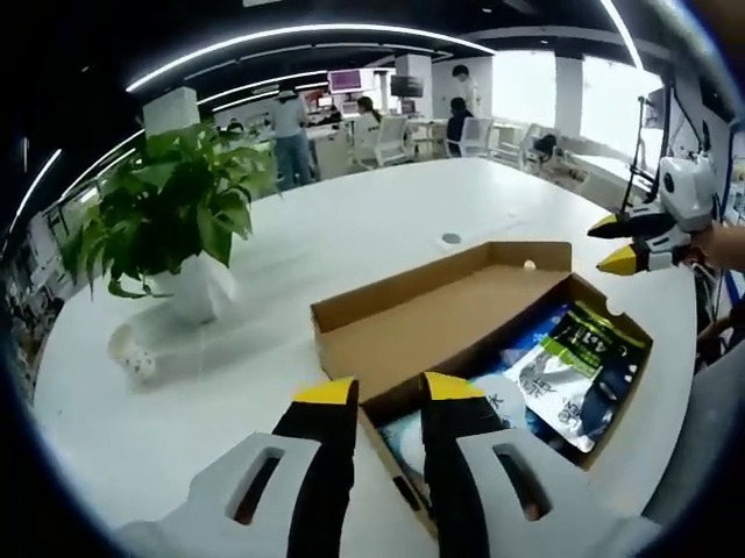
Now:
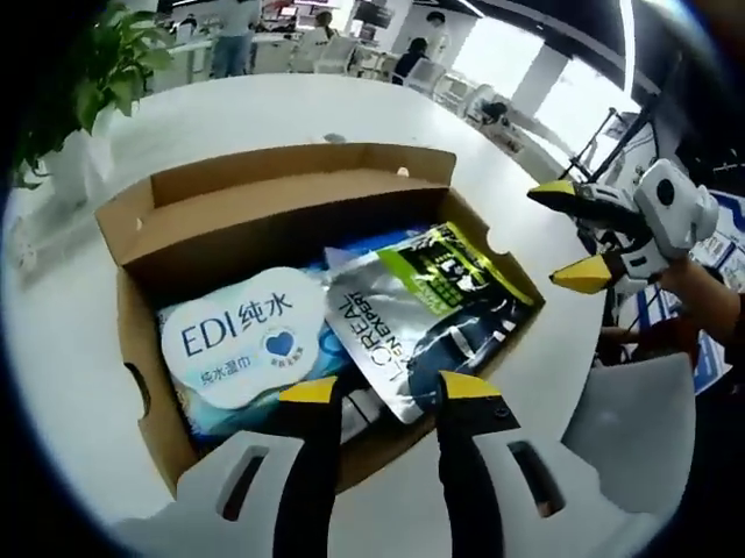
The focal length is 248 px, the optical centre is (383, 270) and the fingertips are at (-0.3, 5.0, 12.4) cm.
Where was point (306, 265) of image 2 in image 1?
[495, 368]
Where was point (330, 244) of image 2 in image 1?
[504, 347]
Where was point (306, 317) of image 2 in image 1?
[514, 405]
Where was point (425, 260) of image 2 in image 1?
[572, 340]
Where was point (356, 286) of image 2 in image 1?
[535, 374]
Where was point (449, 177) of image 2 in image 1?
[570, 263]
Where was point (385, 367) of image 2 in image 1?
[567, 422]
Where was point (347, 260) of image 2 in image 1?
[522, 356]
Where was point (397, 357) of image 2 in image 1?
[573, 413]
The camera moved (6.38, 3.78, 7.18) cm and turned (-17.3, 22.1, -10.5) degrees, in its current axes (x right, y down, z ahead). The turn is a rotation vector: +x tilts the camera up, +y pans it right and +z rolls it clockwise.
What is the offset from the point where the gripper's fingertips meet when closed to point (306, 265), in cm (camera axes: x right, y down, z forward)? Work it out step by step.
Match in image 1: (495, 368)
Lens distortion: too large to triangulate
Depth ≈ 18.2 cm
Right of the camera ≈ -5.8 cm
Down from the camera ≈ -0.4 cm
From the fingertips = (right, down, depth) − fingertips = (-5.8, -0.4, 18.2) − (-0.3, 5.0, 12.4) = (-5.5, -5.4, 5.8) cm
Between the fingers? no
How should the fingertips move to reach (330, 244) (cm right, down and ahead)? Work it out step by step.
Match in image 1: (504, 347)
Lens distortion: too large to triangulate
Depth ≈ 19.9 cm
Right of the camera = (x − centre x) × depth ÷ focal length = (330 − 383) × 19.9 ÷ 248 = -4.3 cm
Down from the camera = (y − centre y) × depth ÷ focal length = (244 − 270) × 19.9 ÷ 248 = -2.1 cm
From the fingertips = (right, down, depth) − fingertips = (-4.3, -2.1, 19.9) − (-0.3, 5.0, 12.4) = (-4.0, -7.1, 7.5) cm
Between the fingers? no
